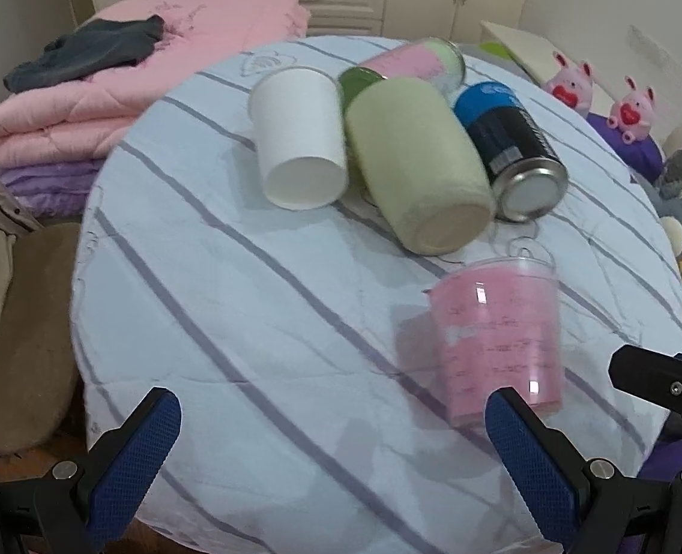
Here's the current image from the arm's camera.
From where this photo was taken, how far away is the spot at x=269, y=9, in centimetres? About 100.7 centimetres from the camera.
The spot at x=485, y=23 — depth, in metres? About 1.342 metres from the camera.
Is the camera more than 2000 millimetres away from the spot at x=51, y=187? no
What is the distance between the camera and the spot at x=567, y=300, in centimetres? Roughly 21.9 centimetres from the viewpoint.
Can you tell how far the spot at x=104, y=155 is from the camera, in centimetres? That's 75.0 centimetres.
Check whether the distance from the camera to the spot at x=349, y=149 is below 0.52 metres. yes
